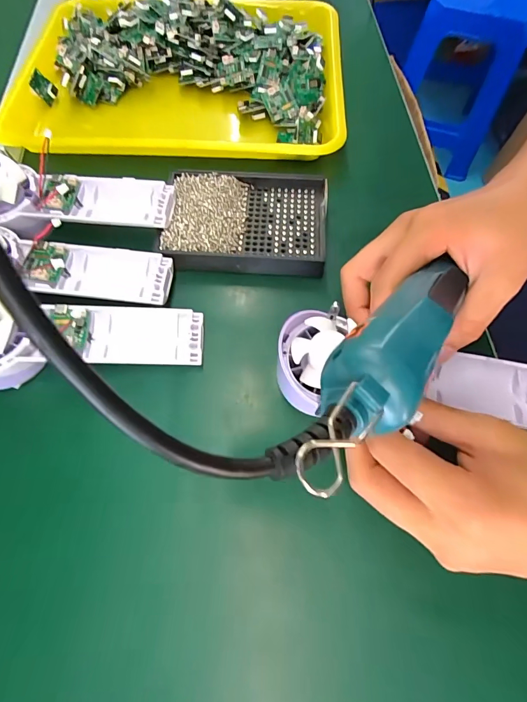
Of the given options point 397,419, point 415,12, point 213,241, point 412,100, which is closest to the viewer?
point 397,419

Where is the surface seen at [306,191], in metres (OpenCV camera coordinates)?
(0.037, -0.146, 0.315)

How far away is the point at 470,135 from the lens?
1.109 metres

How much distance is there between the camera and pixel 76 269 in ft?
0.926

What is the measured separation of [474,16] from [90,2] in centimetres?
99.8

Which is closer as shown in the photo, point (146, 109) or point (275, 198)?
point (275, 198)

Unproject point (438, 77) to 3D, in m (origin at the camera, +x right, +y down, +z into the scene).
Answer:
(0.684, -1.093, 1.364)

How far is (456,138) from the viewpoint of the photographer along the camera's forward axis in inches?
44.00

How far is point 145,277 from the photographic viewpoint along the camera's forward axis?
282 millimetres

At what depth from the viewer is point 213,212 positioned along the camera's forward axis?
29.7cm

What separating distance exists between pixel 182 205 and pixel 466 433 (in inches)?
10.10

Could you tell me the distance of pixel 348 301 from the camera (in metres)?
0.249

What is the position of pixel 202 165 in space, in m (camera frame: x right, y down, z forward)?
(-0.062, -0.189, 0.347)

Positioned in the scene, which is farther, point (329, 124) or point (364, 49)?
point (364, 49)

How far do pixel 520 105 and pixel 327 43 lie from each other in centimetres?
105.6

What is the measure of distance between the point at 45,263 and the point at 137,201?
3.47 inches

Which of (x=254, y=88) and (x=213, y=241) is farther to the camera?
(x=254, y=88)

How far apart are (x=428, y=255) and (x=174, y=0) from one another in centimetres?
39.6

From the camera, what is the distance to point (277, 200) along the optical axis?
31.2cm

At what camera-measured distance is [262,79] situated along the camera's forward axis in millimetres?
345

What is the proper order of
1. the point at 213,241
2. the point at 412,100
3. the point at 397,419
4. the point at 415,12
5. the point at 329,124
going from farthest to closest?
the point at 415,12, the point at 412,100, the point at 329,124, the point at 213,241, the point at 397,419

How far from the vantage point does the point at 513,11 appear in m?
0.846

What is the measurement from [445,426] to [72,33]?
19.47 inches
